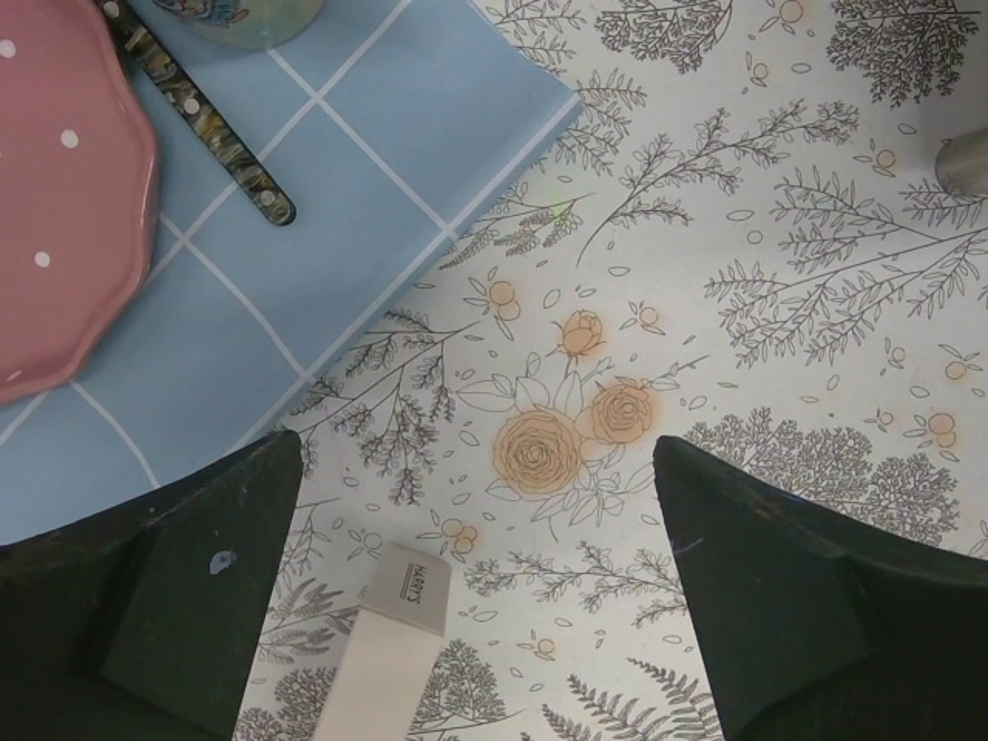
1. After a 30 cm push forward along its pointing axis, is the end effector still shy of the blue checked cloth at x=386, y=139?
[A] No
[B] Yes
A
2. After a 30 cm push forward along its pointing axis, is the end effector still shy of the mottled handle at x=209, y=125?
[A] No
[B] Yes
A
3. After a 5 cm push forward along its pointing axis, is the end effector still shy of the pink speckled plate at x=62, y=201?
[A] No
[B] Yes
B
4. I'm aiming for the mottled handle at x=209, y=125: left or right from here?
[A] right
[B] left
B
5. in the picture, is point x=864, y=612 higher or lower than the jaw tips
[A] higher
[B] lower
B
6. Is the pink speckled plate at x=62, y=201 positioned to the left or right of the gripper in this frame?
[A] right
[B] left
B
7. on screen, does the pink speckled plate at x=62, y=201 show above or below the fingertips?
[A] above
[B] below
A
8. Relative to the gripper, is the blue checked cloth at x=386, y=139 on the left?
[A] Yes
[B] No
A
